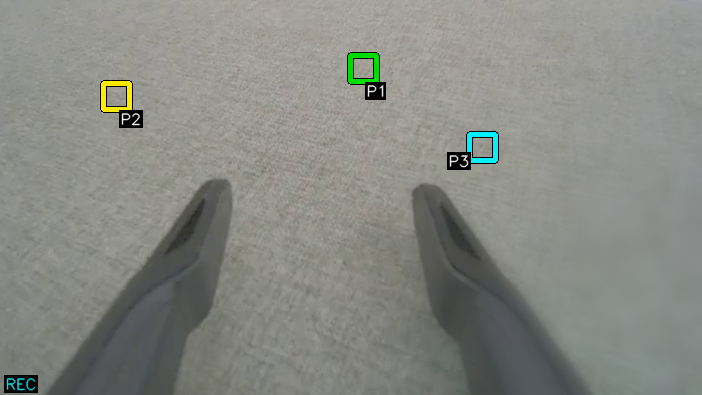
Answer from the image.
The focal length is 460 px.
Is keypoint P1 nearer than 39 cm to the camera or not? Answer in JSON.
{"answer": true}
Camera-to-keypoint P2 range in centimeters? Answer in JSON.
{"answer_cm": 18.3}
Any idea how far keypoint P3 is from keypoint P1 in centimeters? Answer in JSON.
{"answer_cm": 6.4}
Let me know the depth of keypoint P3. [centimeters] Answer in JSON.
{"answer_cm": 14.9}
